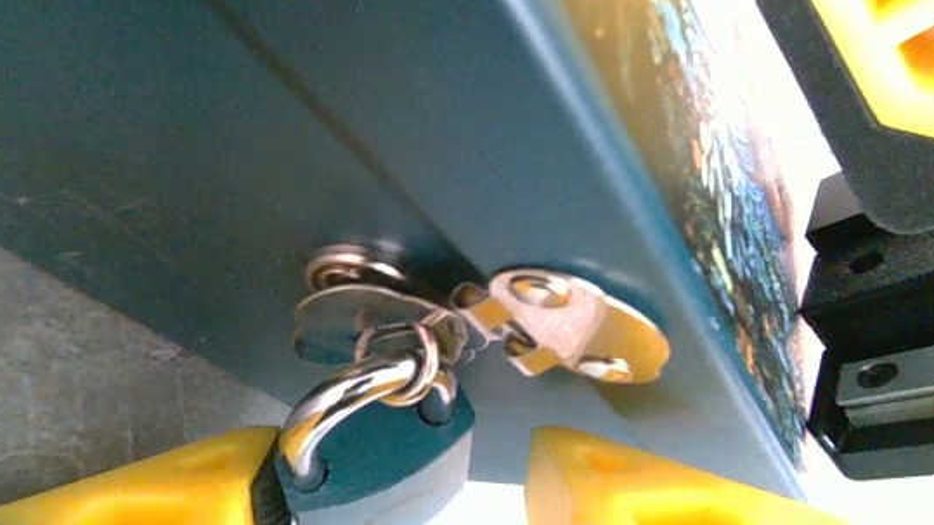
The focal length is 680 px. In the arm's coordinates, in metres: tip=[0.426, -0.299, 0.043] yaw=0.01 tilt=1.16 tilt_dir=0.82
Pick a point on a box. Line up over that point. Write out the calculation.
Box: at (111, 33)
Spot straight below the gripper: (405, 460)
Gap right in the image: about -0.058 m
Gap up in the image: about 0.034 m
Image right, in the arm's axes = (cos(yaw), sin(yaw)) = (cos(0.01), sin(0.01)) = (1.000, 0.010)
Image up, in the arm's axes = (-sin(yaw), cos(yaw)) = (-0.010, 1.000)
Move = gap right * image right + gap up * image up = -0.058 * (1.000, 0.010) + 0.034 * (-0.010, 1.000) = (-0.058, 0.033) m
New position = tip + move = (0.426, -0.299) + (-0.058, 0.033) = (0.368, -0.266) m
Distance to move = sqrt((-0.058)^2 + 0.033^2) = 0.067 m
Lined up before moving (within 0.02 m)? 0.067 >= 0.02, so no
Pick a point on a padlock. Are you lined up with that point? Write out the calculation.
Padlock: at (368, 470)
Spot straight below the gripper: (405, 460)
Gap right in the image: about -0.014 m
Gap up in the image: about 0.000 m
Image right, in the arm's axes = (cos(yaw), sin(yaw)) = (cos(0.01), sin(0.01)) = (1.000, 0.010)
Image up, in the arm's axes = (-sin(yaw), cos(yaw)) = (-0.010, 1.000)
Move = gap right * image right + gap up * image up = -0.014 * (1.000, 0.010) + 0.000 * (-0.010, 1.000) = (-0.014, 0.000) m
New position = tip + move = (0.426, -0.299) + (-0.014, 0.000) = (0.412, -0.299) m
Distance to move = sqrt((-0.014)^2 + 0.000^2) = 0.014 m
Lined up (within 0.02 m)? 0.014 < 0.02, so yes
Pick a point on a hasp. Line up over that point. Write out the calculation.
Hasp: at (562, 319)
Spot straight below the gripper: (405, 460)
Gap right in the image: about -0.013 m (measured in the arm's xy plane; from this camera angle, the point appears right of the landing spot)
Gap up in the image: about 0.016 m
Image right, in the arm's axes = (cos(yaw), sin(yaw)) = (cos(0.01), sin(0.01)) = (1.000, 0.010)
Image up, in the arm's axes = (-sin(yaw), cos(yaw)) = (-0.010, 1.000)
Move = gap right * image right + gap up * image up = -0.013 * (1.000, 0.010) + 0.016 * (-0.010, 1.000) = (-0.013, 0.016) m
New position = tip + move = (0.426, -0.299) + (-0.013, 0.016) = (0.413, -0.283) m
Distance to move = sqrt((-0.013)^2 + 0.016^2) = 0.021 m
Lined up before moving (within 0.02 m)? 0.021 >= 0.02, so no
